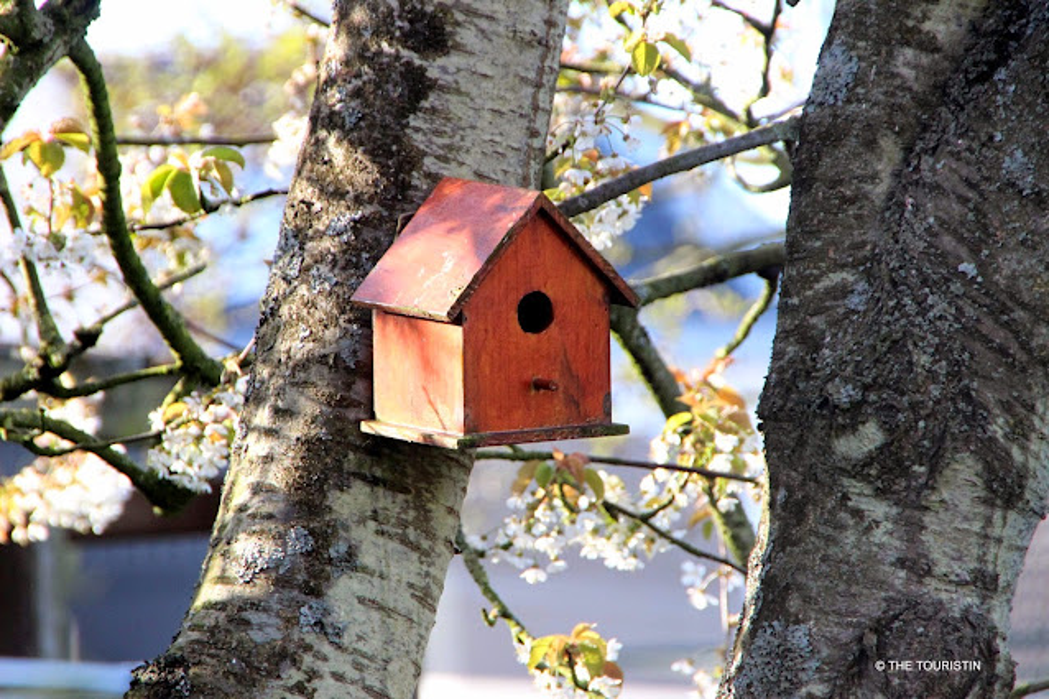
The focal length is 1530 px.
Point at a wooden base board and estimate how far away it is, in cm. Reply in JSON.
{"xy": [489, 436], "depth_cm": 116.3}
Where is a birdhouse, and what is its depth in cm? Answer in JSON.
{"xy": [492, 323], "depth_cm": 119.4}
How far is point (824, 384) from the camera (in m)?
1.106
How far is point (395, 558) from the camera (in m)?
1.167
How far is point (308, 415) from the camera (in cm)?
117.3
